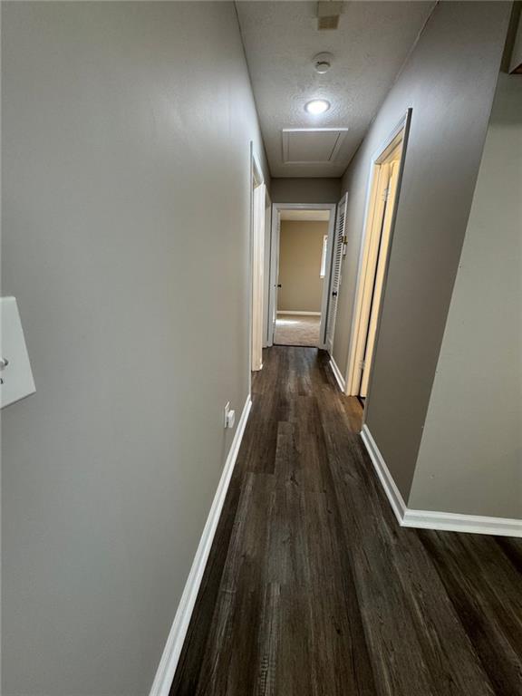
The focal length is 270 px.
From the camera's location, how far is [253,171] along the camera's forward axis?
2.17 m

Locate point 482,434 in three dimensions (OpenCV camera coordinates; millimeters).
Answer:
(1038, 405, 1274)

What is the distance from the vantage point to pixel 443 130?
4.04 ft

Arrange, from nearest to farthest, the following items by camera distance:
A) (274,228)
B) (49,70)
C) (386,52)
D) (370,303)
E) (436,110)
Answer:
(49,70), (436,110), (386,52), (370,303), (274,228)

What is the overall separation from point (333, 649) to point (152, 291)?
1.31 metres

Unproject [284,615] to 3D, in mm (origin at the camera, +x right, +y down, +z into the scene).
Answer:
(87, 1006, 1022)

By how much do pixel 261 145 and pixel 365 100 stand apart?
1.02 meters

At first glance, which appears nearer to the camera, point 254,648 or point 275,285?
point 254,648

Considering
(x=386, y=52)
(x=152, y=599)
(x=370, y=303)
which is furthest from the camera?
(x=370, y=303)

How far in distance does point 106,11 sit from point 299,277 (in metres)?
7.08

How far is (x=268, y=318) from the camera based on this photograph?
4332mm

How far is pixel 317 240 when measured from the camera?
692 cm

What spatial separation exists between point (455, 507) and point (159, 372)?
1.60 m

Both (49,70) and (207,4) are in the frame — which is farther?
(207,4)

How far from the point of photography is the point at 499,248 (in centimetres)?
107

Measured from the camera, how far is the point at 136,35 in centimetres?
54

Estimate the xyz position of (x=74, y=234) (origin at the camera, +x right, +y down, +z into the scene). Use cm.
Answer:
(-29, -18, 42)

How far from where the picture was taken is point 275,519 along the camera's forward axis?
4.68ft

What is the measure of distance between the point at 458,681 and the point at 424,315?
133 centimetres

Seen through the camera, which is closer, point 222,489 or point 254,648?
point 254,648

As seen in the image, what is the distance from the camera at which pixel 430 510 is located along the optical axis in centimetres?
140

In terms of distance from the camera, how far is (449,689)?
33.9 inches

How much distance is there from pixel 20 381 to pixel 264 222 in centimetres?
322
